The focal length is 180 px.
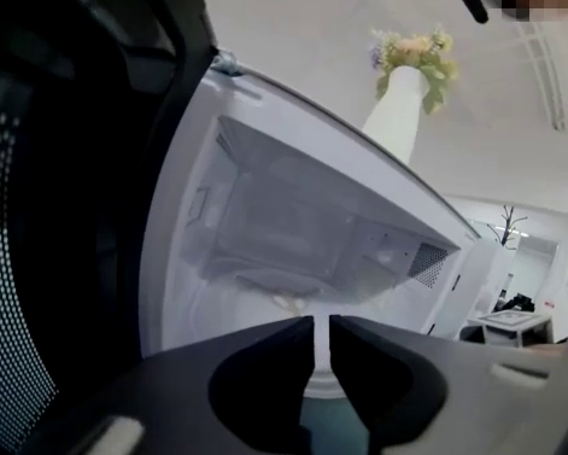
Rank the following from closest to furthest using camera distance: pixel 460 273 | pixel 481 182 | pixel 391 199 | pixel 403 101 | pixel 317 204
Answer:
1. pixel 391 199
2. pixel 460 273
3. pixel 403 101
4. pixel 317 204
5. pixel 481 182

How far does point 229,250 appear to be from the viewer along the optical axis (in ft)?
1.239

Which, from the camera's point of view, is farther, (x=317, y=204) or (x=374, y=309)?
(x=317, y=204)

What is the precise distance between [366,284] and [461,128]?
12.101ft

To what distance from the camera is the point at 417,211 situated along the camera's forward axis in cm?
13.0

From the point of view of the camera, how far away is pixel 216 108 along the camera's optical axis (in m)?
0.091

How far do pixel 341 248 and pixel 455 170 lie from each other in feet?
10.835

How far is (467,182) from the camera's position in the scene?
6.296 feet

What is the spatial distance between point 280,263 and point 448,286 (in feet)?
1.075

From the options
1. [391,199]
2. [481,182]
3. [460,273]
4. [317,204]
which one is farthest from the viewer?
[481,182]

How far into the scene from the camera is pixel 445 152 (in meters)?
2.263

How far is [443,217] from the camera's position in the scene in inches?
5.45

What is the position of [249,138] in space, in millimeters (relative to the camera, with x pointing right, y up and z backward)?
(-25, 59, -117)

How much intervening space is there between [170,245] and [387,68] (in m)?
0.414

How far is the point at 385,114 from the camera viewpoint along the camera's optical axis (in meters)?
0.228

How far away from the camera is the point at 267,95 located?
0.093 m

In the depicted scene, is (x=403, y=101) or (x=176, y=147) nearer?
(x=176, y=147)

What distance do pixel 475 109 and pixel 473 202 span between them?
1574mm

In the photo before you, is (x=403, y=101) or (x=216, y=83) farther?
(x=403, y=101)

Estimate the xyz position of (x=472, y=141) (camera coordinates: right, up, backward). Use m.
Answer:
(2.938, 1.451, -1.796)

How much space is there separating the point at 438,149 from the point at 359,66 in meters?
2.001

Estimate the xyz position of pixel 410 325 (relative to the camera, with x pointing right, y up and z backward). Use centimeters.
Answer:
(17.1, -14.0, -19.5)

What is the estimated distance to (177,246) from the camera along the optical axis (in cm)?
11.3
